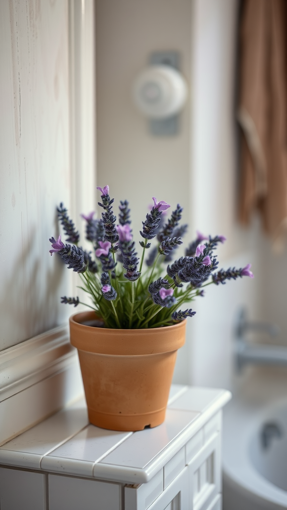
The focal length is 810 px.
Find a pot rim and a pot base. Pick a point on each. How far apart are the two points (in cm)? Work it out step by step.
Pot rim: pixel (124, 337), depth ≈ 99.7 cm
Pot base: pixel (126, 421), depth ≈ 103.3 cm
Difference across the image ≈ 10.9 cm
Depth difference = 103.3 - 99.7 = 3.6 cm
Straight-line distance = sqrt(difference across the image^2 + depth difference^2) = sqrt(10.9^2 + 3.6^2) = 11.5 cm
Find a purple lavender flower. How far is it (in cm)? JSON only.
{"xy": [108, 218], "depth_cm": 96.3}
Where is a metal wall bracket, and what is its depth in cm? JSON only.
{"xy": [174, 120], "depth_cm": 159.6}
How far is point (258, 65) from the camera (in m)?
1.875
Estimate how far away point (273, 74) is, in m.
1.911
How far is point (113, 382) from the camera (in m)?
1.018
